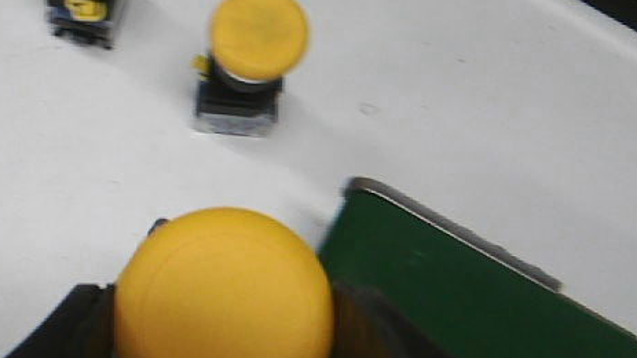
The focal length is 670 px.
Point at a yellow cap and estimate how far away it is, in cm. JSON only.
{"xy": [260, 26], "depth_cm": 24.9}
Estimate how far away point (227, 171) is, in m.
0.31
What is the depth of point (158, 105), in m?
0.32
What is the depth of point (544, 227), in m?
0.32
